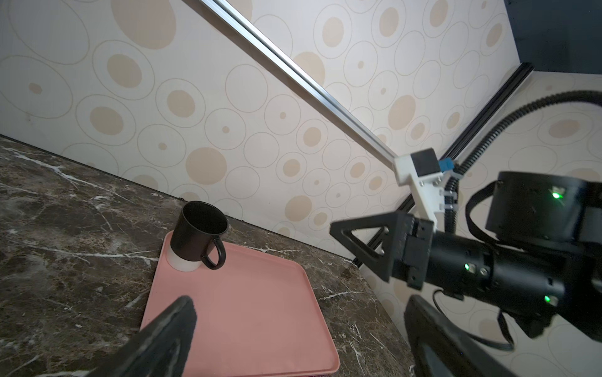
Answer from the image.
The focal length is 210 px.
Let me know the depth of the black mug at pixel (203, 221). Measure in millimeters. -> It's 432 millimeters away.
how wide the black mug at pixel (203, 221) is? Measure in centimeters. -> Probably around 8.0 centimeters.
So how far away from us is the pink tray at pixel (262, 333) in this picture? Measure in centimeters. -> The camera is 39.8 centimeters from the pink tray at pixel (262, 333).
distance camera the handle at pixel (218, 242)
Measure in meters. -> Around 0.380 meters.
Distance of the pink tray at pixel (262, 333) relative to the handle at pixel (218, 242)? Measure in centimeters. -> Close to 18.2 centimeters.
